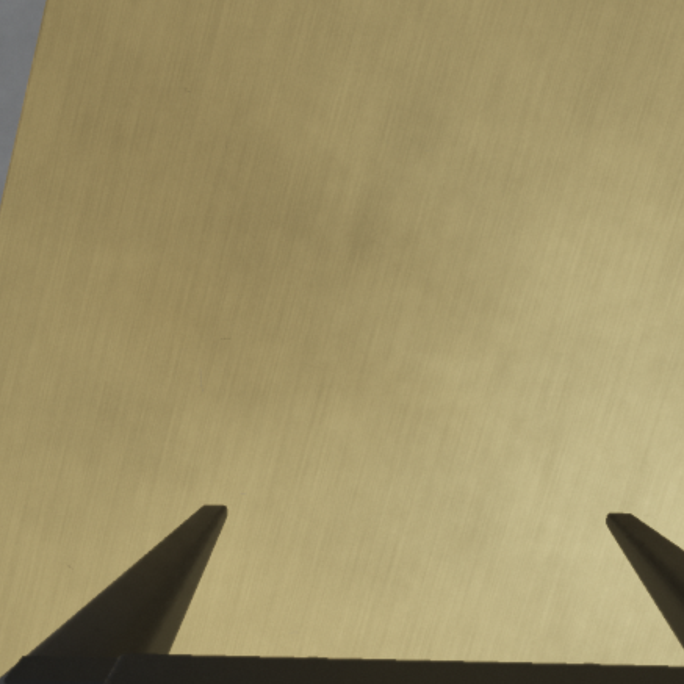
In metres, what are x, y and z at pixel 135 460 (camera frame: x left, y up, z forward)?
(0.069, -0.040, 0.249)

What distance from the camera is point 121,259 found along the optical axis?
246mm

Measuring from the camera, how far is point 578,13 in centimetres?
22.6

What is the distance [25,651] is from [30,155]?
0.169 meters

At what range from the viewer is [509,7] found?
8.98 inches

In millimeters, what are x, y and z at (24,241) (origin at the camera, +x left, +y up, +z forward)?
(105, 33, 250)

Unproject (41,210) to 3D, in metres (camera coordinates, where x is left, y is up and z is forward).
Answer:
(0.099, 0.043, 0.249)

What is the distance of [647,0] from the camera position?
0.733 ft

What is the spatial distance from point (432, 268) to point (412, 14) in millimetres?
78

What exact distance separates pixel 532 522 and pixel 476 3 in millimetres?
163

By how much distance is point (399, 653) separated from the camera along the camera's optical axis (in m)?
0.242

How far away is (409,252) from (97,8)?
12.7cm

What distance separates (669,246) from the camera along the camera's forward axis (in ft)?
0.742

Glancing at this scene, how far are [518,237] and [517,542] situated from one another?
9.8cm

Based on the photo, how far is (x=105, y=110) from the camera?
0.801 ft

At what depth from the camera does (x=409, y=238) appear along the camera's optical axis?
0.771ft

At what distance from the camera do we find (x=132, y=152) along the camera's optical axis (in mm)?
244
